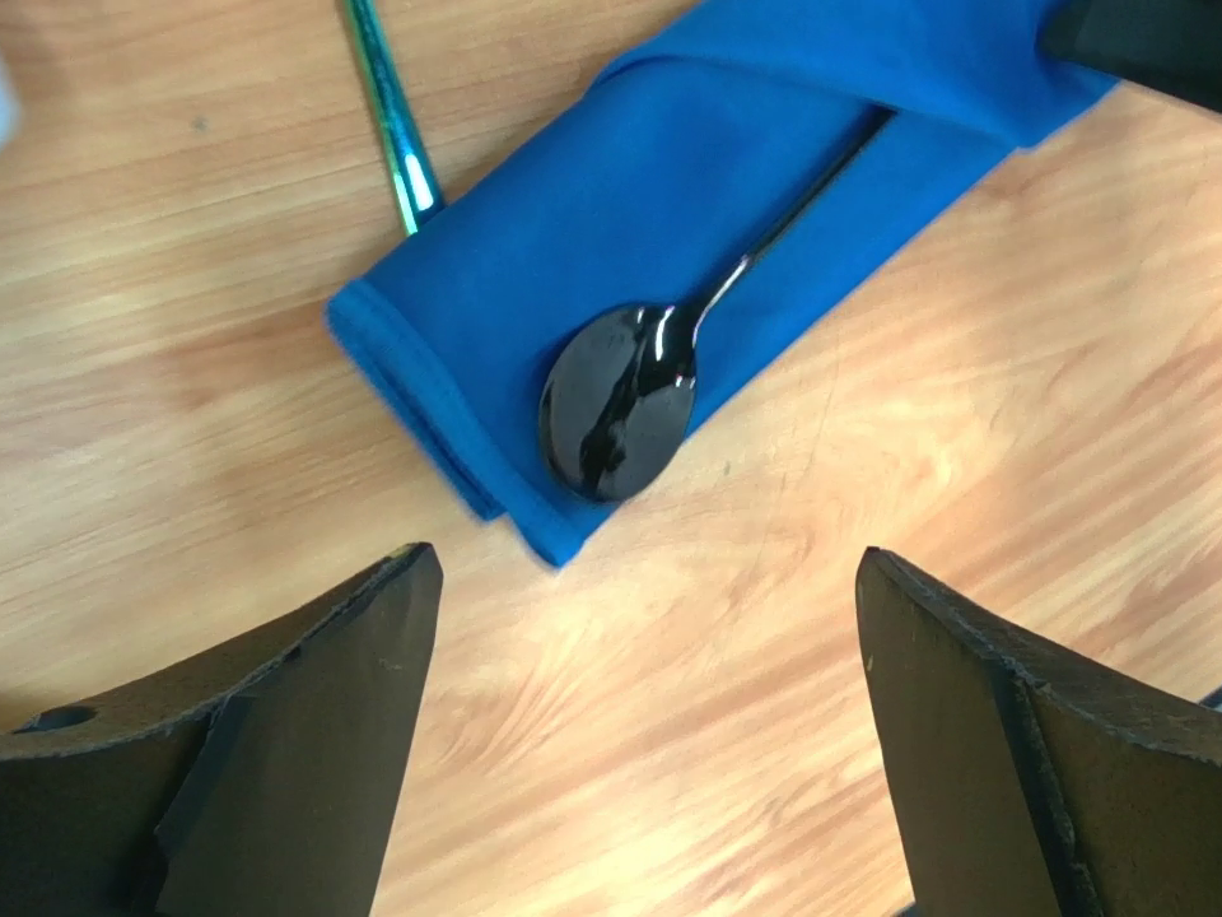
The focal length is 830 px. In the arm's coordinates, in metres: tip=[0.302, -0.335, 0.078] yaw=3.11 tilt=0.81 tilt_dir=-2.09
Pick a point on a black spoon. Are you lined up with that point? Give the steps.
Black spoon: pixel (620, 401)
Where the gripper would land, going straight down: (555, 512)
Error right in the image ≈ 0.015 m
Error up in the image ≈ 0.025 m
Image right, in the arm's axes = (cos(yaw), sin(yaw)) = (cos(3.11), sin(3.11)) = (-1.000, 0.032)
Image up, in the arm's axes = (-sin(yaw), cos(yaw)) = (-0.032, -1.000)
Move = error right × image right + error up × image up = 0.015 × (-1.000, 0.032) + 0.025 × (-0.032, -1.000) = (-0.016, -0.025) m
New position = tip + move = (0.302, -0.335) + (-0.016, -0.025) = (0.286, -0.360) m
Distance to move = √((-0.016)² + (-0.025)²) = 0.030 m
Lined up (within 0.02 m)? 0.030 ≥ 0.02, so no
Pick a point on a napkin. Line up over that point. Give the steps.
Napkin: pixel (724, 210)
Where the gripper would land, going straight down: (555, 512)
Error right in the image ≈ 0.047 m
Error up in the image ≈ 0.072 m
Image right, in the arm's axes = (cos(yaw), sin(yaw)) = (cos(3.11), sin(3.11)) = (-1.000, 0.032)
Image up, in the arm's axes = (-sin(yaw), cos(yaw)) = (-0.032, -1.000)
Move = error right × image right + error up × image up = 0.047 × (-1.000, 0.032) + 0.072 × (-0.032, -1.000) = (-0.049, -0.070) m
New position = tip + move = (0.302, -0.335) + (-0.049, -0.070) = (0.253, -0.405) m
Distance to move = √((-0.049)² + (-0.070)²) = 0.085 m
Lined up to begin with (within 0.02 m)? 0.085 ≥ 0.02, so no
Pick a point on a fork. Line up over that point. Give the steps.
Fork: pixel (391, 116)
Where the gripper would land, going straight down: (555, 512)
Error right in the image ≈ -0.032 m
Error up in the image ≈ 0.087 m
Image right, in the arm's axes = (cos(yaw), sin(yaw)) = (cos(3.11), sin(3.11)) = (-1.000, 0.032)
Image up, in the arm's axes = (-sin(yaw), cos(yaw)) = (-0.032, -1.000)
Move = error right × image right + error up × image up = -0.032 × (-1.000, 0.032) + 0.087 × (-0.032, -1.000) = (0.029, -0.088) m
New position = tip + move = (0.302, -0.335) + (0.029, -0.088) = (0.331, -0.423) m
Distance to move = √(0.029² + (-0.088)²) = 0.093 m
Lined up to begin with (within 0.02 m)? 0.093 ≥ 0.02, so no
